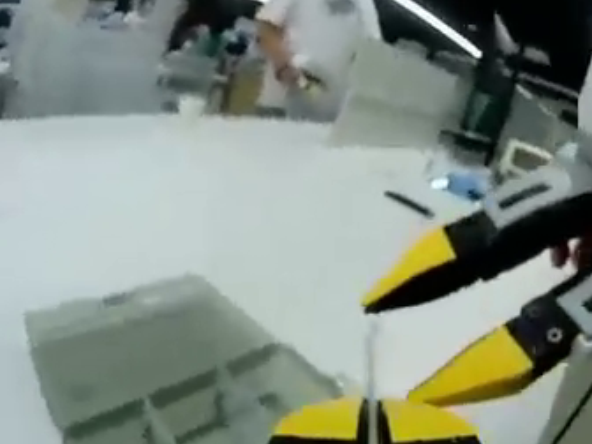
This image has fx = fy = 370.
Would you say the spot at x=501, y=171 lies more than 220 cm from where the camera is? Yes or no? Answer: no
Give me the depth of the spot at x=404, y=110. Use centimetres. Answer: Approximately 132.9 cm.
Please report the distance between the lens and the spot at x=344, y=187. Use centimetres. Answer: 76.8 cm from the camera.
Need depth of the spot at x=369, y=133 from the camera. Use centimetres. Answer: About 124.6 cm.
